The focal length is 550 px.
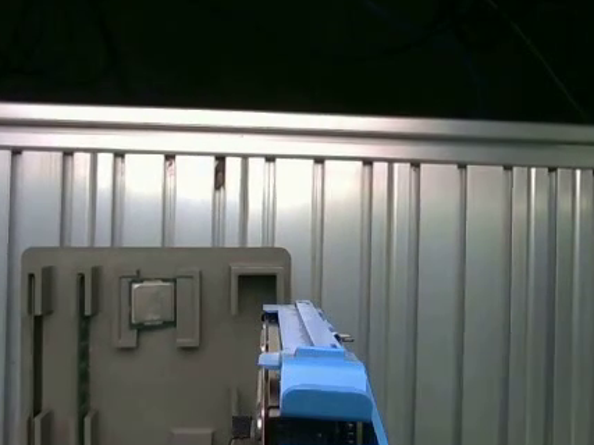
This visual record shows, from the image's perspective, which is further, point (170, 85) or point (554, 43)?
point (554, 43)

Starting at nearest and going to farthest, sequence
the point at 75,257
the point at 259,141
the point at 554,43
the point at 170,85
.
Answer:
the point at 75,257
the point at 259,141
the point at 170,85
the point at 554,43

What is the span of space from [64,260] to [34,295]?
1.34 inches

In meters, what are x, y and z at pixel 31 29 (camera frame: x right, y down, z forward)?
(-0.609, -0.442, 1.234)

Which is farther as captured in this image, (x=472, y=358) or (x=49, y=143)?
(x=472, y=358)

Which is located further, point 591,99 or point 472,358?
point 591,99

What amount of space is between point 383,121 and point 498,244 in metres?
0.14

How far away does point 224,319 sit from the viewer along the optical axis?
1.403 feet

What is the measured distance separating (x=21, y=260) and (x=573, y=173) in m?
0.46

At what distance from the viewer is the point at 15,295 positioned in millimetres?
421

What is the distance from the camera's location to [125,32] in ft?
4.11

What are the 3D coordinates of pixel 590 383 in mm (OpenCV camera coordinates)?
(250, 137, 472)

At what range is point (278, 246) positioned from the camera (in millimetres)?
439

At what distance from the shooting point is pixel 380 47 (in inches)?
51.77

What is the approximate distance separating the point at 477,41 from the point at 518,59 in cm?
10.8

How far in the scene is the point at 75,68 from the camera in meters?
1.24

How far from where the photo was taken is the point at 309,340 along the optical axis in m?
0.15

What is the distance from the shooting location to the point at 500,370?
1.520 feet

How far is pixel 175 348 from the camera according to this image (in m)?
0.42

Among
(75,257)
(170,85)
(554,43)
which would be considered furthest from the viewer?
(554,43)

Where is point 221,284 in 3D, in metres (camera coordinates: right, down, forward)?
(-0.059, 0.048, 0.427)

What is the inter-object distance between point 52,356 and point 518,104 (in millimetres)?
1231

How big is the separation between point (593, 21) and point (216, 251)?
52.77 inches
